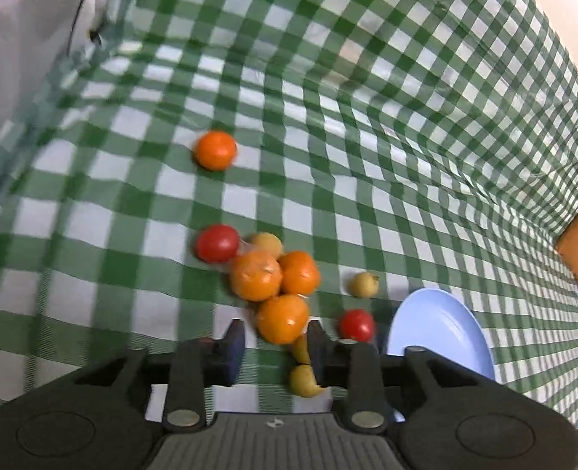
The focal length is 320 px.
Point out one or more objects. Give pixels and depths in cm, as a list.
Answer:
- lone orange (214, 149): 27.3 cm
- light blue plate (446, 327): 32.9 cm
- checked cloth (412, 137): 54.5 cm

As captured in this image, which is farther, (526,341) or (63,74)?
(526,341)

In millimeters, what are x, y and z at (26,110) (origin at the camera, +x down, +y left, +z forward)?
(-113, 225, 183)

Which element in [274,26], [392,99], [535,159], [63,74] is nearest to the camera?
[63,74]

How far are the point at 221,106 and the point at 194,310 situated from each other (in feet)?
0.798

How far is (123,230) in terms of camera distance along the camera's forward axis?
0.699 feet

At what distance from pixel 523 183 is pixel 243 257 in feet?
2.575

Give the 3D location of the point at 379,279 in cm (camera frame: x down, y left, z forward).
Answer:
(4.7, -9.8, 32.5)

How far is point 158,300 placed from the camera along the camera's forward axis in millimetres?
203

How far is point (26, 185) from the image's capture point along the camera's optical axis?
181mm

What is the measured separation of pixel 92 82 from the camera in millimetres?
274

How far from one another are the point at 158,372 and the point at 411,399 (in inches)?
3.07

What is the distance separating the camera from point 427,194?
0.463 m

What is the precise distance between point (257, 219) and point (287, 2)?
32.1cm

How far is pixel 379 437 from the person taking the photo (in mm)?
52

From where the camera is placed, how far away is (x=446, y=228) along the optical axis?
44.4 cm

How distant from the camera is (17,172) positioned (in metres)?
0.179

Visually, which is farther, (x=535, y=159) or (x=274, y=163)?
(x=535, y=159)
